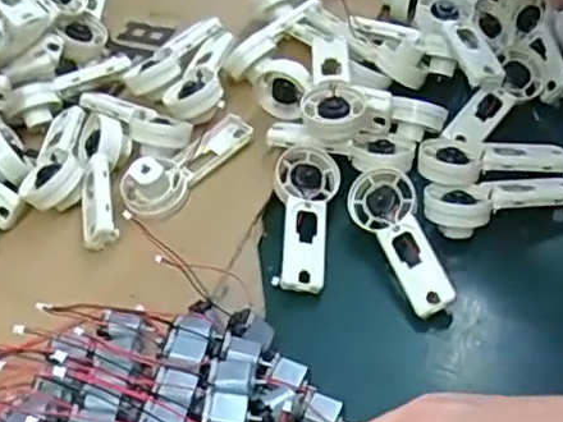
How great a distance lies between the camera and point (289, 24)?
508 millimetres

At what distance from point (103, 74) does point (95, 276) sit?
161 millimetres

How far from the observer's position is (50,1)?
1.672 feet

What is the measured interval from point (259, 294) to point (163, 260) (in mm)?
59

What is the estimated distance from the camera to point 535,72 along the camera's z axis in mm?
474

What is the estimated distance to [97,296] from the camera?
1.354 ft

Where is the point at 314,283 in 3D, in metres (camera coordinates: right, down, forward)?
(0.019, 0.041, 0.404)

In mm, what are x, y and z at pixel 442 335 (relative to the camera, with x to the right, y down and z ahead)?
(89, 69, 393)

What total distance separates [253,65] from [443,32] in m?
0.130

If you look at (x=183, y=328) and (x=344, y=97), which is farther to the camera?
(x=344, y=97)

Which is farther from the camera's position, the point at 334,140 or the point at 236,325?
the point at 334,140

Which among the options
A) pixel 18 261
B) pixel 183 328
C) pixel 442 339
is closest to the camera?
pixel 183 328

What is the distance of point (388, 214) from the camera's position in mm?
417

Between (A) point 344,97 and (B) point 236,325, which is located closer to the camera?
(B) point 236,325

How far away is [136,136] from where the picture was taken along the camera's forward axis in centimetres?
45.3

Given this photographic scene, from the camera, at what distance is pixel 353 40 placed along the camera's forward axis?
0.492 metres

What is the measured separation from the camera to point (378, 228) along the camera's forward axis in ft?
1.370

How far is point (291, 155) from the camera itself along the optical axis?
17.56 inches

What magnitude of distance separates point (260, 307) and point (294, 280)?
2.5cm

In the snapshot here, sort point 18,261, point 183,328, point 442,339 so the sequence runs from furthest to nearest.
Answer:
point 18,261 → point 442,339 → point 183,328

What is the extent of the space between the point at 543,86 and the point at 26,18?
0.341m

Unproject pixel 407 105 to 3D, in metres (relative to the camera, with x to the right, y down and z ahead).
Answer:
(0.080, -0.067, 0.449)

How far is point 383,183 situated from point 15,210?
224 mm
